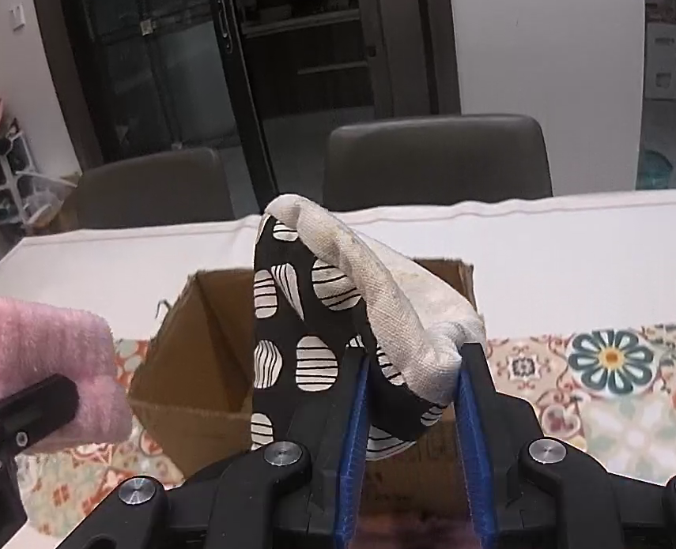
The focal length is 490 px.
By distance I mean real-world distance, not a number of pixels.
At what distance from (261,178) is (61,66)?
39.65 inches

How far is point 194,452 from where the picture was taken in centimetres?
32.4

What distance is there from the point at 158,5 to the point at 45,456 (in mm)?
1626

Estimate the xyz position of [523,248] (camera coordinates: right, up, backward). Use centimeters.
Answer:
(24.4, 3.3, -61.1)

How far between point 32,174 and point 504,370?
211.9 cm

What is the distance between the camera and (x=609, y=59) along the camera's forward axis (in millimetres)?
1205

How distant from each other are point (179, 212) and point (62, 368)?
0.76 m

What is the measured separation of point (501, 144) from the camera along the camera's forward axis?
2.377ft

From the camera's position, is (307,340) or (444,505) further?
(444,505)

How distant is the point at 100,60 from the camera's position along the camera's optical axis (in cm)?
171.2

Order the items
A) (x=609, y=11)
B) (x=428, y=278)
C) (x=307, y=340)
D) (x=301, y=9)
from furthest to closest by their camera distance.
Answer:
(x=301, y=9)
(x=609, y=11)
(x=307, y=340)
(x=428, y=278)

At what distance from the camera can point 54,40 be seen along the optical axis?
1.58 meters

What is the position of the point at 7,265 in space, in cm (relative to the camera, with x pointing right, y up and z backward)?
(-74.2, 0.1, -90.5)

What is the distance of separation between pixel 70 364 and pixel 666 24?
385.3 cm

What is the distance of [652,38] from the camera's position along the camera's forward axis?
264.8 centimetres

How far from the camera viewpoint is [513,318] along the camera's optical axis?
0.51 meters

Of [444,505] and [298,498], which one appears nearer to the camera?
[298,498]

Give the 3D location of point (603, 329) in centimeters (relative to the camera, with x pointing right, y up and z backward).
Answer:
(28.0, -6.3, -46.3)

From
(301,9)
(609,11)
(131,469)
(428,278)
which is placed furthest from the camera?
(301,9)

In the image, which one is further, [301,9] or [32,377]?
[301,9]

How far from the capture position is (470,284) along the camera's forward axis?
0.34m

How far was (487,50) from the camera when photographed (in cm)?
129.3

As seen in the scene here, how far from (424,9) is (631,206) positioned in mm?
1023
